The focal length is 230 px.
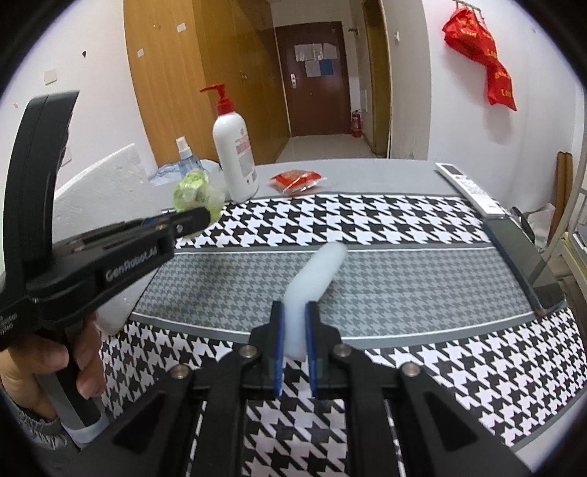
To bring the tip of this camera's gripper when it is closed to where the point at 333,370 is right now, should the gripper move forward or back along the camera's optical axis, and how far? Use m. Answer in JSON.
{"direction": "back", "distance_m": 0.059}

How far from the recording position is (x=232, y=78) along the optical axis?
1.324 m

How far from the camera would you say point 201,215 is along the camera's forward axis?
0.542 ft

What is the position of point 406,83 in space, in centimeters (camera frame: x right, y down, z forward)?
(77.4, -114.6, 108.8)

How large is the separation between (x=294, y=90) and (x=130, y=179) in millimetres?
3749

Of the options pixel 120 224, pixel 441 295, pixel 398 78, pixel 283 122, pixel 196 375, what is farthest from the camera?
pixel 283 122

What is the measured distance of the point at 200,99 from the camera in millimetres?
1083

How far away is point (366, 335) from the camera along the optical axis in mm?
169

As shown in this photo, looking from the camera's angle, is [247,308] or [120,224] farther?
[247,308]

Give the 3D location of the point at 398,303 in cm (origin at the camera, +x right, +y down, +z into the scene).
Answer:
(9.6, 4.9, 18.6)

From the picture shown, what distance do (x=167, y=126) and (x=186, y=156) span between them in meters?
1.299

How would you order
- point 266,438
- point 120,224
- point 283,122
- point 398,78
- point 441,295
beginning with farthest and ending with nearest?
point 283,122
point 398,78
point 441,295
point 120,224
point 266,438

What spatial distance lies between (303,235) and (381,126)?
8.714 ft

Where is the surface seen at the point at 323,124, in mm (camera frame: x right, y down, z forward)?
(485, -2103, 3336)

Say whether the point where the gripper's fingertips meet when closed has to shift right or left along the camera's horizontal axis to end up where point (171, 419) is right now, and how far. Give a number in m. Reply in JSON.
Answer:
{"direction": "left", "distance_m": 0.034}

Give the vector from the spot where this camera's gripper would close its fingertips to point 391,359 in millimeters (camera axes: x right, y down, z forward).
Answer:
(75, 50, 20)

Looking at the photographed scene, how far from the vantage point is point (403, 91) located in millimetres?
1180

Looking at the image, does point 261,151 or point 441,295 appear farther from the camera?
point 261,151

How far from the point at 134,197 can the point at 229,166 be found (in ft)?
0.504

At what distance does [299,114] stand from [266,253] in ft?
12.350

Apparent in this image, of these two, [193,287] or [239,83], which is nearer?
[193,287]

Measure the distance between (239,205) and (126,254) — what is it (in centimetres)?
29.5

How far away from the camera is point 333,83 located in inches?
111.51

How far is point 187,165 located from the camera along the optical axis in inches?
14.11

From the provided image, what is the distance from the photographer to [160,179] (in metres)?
1.297

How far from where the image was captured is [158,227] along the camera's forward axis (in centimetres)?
10.2

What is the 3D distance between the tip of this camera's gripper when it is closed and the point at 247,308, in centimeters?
9.2
